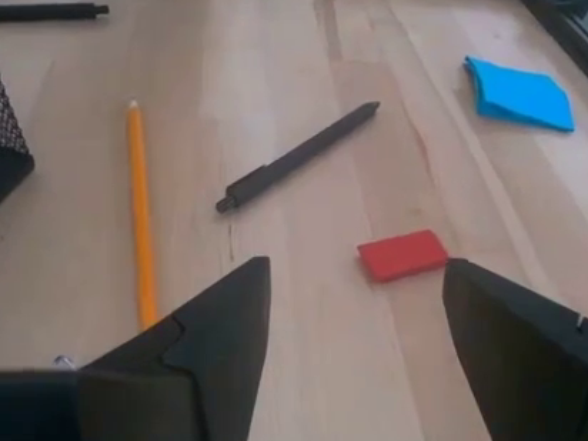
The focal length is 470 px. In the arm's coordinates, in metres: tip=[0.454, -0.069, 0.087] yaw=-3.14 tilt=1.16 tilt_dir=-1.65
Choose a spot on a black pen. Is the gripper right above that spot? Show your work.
Black pen: at (269, 174)
Going straight down, the gripper lands at: (290, 435)
Gap right in the image ≈ -0.019 m
Gap up in the image ≈ 0.129 m
Image right, in the arm's axes = (cos(yaw), sin(yaw)) = (cos(-3.14), sin(-3.14)) = (-1.000, -0.002)
Image up, in the arm's axes = (-sin(yaw), cos(yaw)) = (0.002, -1.000)
Move = gap right · image right + gap up · image up = -0.019 · (-1.000, -0.002) + 0.129 · (0.002, -1.000) = (0.019, -0.129) m
Target = tip + move = (0.454, -0.069) + (0.019, -0.129) = (0.473, -0.198) m
Distance to move = √(0.019² + (-0.129)²) = 0.130 m
Lined up (within 0.02 m)? 0.130 ≥ 0.02, so no
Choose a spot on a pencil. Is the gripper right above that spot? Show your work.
Pencil: at (144, 256)
Going straight down, the gripper lands at: (290, 435)
Gap right in the image ≈ -0.070 m
Gap up in the image ≈ 0.069 m
Image right, in the arm's axes = (cos(yaw), sin(yaw)) = (cos(-3.14), sin(-3.14)) = (-1.000, -0.002)
Image up, in the arm's axes = (-sin(yaw), cos(yaw)) = (0.002, -1.000)
Move = gap right · image right + gap up · image up = -0.070 · (-1.000, -0.002) + 0.069 · (0.002, -1.000) = (0.070, -0.069) m
Target = tip + move = (0.454, -0.069) + (0.070, -0.069) = (0.524, -0.138) m
Distance to move = √(0.070² + (-0.069)²) = 0.098 m
Lined up (within 0.02 m)? 0.098 ≥ 0.02, so no
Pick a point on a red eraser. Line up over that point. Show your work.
Red eraser: at (398, 256)
Going straight down, the gripper lands at: (290, 435)
Gap right in the image ≈ 0.050 m
Gap up in the image ≈ 0.085 m
Image right, in the arm's axes = (cos(yaw), sin(yaw)) = (cos(-3.14), sin(-3.14)) = (-1.000, -0.002)
Image up, in the arm's axes = (-sin(yaw), cos(yaw)) = (0.002, -1.000)
Move = gap right · image right + gap up · image up = 0.050 · (-1.000, -0.002) + 0.085 · (0.002, -1.000) = (-0.050, -0.085) m
Target = tip + move = (0.454, -0.069) + (-0.050, -0.085) = (0.404, -0.154) m
Distance to move = √((-0.050)² + (-0.085)²) = 0.099 m
Lined up already (within 0.02 m)? 0.099 ≥ 0.02, so no
